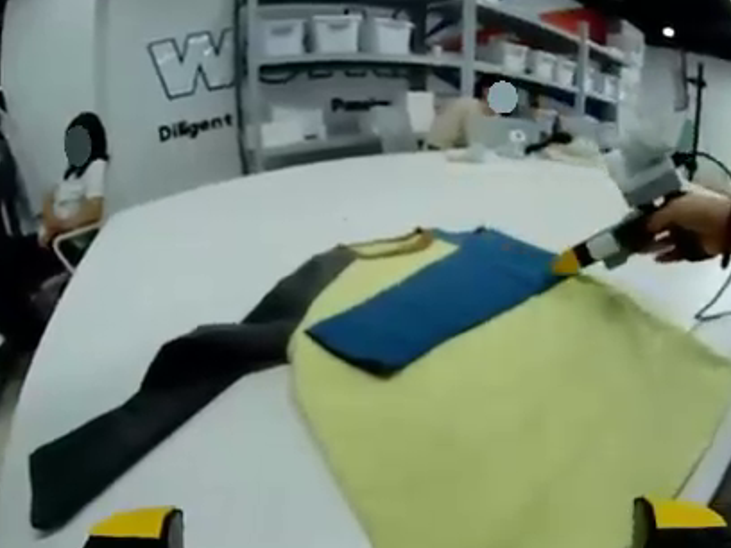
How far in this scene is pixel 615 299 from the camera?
0.357 metres

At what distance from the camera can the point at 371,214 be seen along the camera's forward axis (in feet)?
2.088

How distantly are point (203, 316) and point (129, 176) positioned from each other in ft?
7.925

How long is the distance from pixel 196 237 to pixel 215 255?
12.2cm

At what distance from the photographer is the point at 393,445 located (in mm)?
216

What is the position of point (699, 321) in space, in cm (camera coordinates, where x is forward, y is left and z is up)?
(31.1, -38.1, -3.8)

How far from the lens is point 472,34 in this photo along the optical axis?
2280 mm

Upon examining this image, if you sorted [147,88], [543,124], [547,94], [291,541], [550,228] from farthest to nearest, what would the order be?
1. [547,94]
2. [543,124]
3. [147,88]
4. [550,228]
5. [291,541]

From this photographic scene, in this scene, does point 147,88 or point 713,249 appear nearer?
point 713,249

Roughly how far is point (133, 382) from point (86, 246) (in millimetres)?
1755

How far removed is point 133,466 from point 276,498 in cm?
11.2

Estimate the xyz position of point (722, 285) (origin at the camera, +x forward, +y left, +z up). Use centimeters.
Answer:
(38.6, -53.2, 0.9)

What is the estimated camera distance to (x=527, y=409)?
23.2cm

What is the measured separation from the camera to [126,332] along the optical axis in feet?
1.164

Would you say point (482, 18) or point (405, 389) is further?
point (482, 18)

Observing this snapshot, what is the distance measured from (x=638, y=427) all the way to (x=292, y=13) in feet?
9.929

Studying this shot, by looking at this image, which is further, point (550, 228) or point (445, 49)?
point (445, 49)

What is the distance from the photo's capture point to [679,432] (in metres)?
0.188

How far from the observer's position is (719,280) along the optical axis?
0.406 meters

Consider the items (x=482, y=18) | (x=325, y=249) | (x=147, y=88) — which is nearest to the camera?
(x=325, y=249)

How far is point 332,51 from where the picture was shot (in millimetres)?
1991

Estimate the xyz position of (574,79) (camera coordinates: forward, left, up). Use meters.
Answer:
(3.016, -1.960, 2.025)

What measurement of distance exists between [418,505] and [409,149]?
216.1 cm
